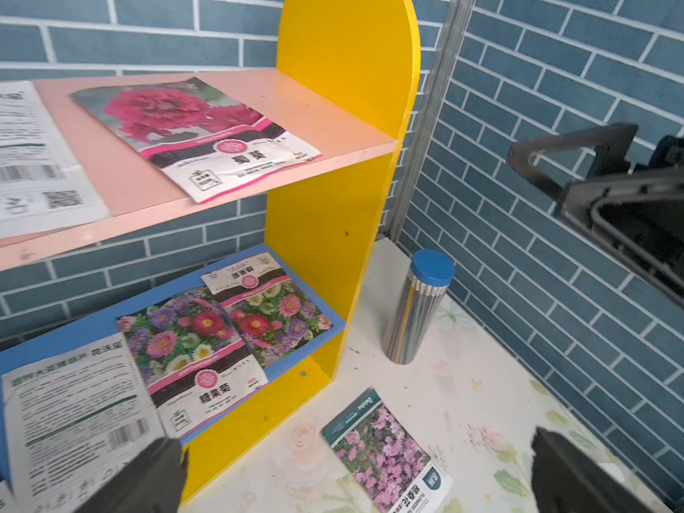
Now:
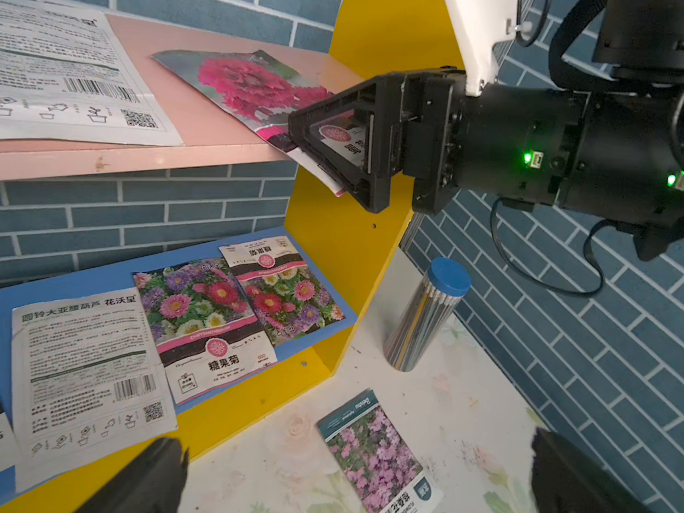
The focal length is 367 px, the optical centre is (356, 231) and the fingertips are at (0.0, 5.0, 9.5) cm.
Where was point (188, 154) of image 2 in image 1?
[117, 223]
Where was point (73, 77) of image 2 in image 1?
out of view
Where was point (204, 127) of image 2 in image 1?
[136, 190]
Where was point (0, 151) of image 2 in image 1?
out of view
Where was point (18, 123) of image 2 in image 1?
out of view
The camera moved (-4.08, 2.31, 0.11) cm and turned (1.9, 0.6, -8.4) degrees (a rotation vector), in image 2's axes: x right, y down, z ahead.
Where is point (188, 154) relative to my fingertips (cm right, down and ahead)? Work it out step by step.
In image 1: (117, 223)
Lens distortion: small
Without the rotation = (117, 223) rotated by (-1.9, -0.6, 8.4) degrees = (115, 200)
Parallax in x = 115 − 188 = -73 px
Pixels from centre = 115 − 356 = -241 px
Depth = (focal length × move right − pixels from centre × move ahead) ÷ parallax = (367 × (-4.08) − (-241) × 0.11) ÷ (-73) = (-1497.36 − (-26.51)) ÷ (-73) = -1470.85 ÷ (-73) = 20.1 cm
Right of the camera ≈ -9.2 cm
Down from the camera ≈ -4.0 cm
Offset = (right, down, depth) − fingertips = (-9.2, -4.0, 20.1) − (0.0, 5.0, 9.5) = (-9.2, -9.0, 10.6) cm
Between the fingers? no
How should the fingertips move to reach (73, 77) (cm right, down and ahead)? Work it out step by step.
In image 1: out of view, so can't triangulate
Depth ≈ 20.2 cm
Right of the camera ≈ -15.5 cm
Down from the camera ≈ -8.0 cm
Offset = (right, down, depth) − fingertips = (-15.5, -8.0, 20.2) − (0.0, 5.0, 9.5) = (-15.5, -13.0, 10.7) cm
Between the fingers? no
